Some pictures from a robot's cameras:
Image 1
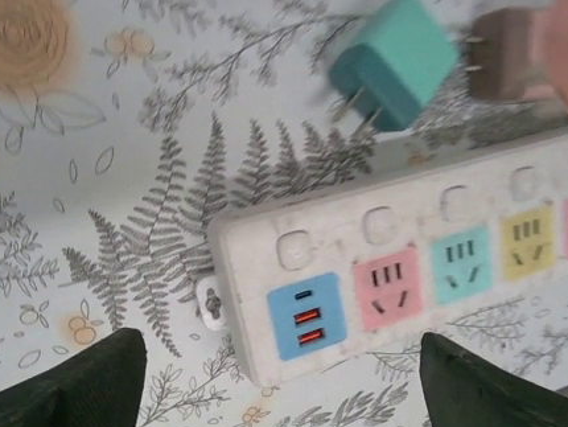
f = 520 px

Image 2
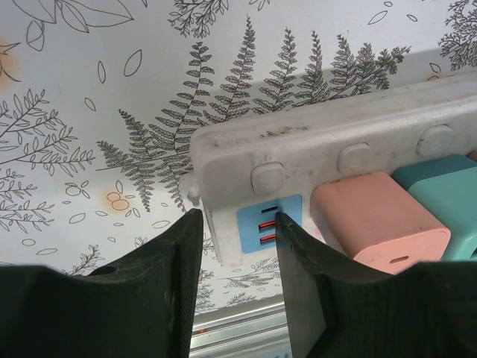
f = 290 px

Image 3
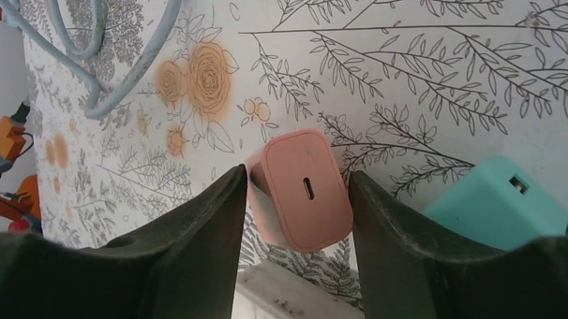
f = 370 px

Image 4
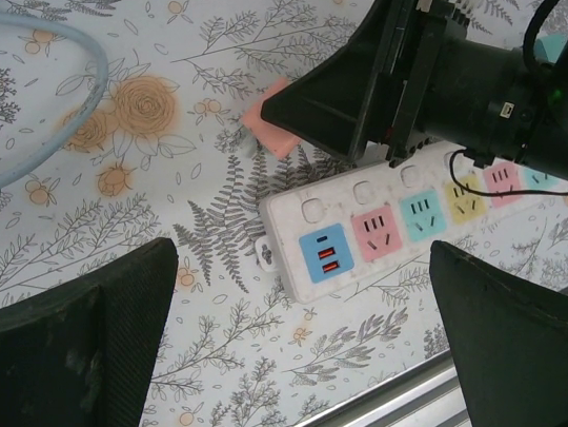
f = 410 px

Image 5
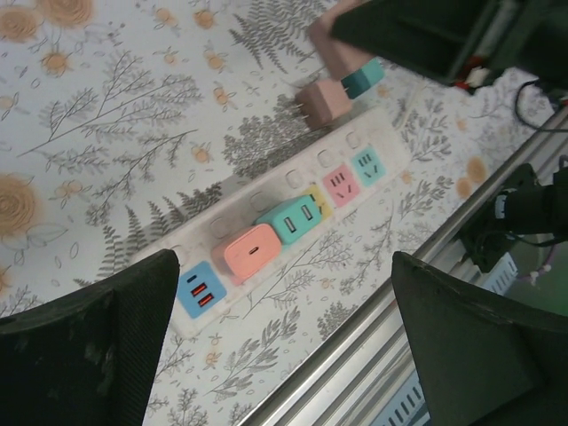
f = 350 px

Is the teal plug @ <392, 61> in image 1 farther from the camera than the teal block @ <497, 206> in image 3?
Yes

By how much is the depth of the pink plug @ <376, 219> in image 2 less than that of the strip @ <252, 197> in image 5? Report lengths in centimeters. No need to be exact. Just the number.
18

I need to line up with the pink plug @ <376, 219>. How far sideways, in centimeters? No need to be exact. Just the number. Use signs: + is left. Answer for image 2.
-6

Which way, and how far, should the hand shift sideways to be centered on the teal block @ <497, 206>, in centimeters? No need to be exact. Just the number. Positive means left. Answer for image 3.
-5

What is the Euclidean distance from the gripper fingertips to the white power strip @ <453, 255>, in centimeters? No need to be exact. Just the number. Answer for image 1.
14

